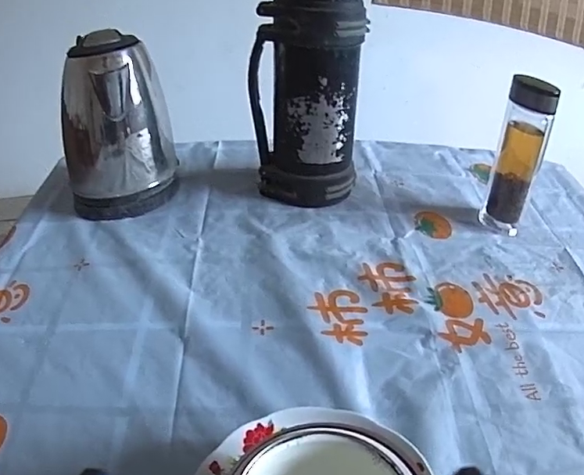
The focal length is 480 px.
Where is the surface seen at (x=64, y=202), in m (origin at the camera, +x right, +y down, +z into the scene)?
(-0.346, -0.068, 0.680)

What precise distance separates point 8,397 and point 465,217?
622 mm

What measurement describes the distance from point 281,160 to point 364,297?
23.4 centimetres

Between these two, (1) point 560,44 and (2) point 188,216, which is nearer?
(2) point 188,216

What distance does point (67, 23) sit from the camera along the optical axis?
5.514 feet

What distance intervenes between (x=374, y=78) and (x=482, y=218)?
1.391m

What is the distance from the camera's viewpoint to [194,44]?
178.6 centimetres

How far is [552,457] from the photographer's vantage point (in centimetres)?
35.0

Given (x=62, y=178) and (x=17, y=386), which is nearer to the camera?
(x=17, y=386)

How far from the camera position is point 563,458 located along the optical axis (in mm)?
348

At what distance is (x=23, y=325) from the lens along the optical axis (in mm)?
465

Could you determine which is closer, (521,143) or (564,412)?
(564,412)

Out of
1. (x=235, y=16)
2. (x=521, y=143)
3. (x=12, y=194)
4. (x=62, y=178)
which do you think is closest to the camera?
(x=521, y=143)

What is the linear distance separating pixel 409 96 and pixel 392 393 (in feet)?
5.713

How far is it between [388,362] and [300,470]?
18.9 cm

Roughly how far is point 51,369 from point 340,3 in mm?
505

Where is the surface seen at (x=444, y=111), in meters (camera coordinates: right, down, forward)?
(0.648, -0.567, 1.955)

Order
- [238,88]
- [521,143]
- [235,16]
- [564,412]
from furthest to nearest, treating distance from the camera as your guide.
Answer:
[238,88], [235,16], [521,143], [564,412]

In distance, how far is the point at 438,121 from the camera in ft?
6.517

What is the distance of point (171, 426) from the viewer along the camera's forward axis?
37.3 cm

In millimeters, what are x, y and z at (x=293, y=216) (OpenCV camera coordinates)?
(2, -29, 641)

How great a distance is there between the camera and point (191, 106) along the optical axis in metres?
1.936

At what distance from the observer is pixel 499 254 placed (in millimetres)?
597
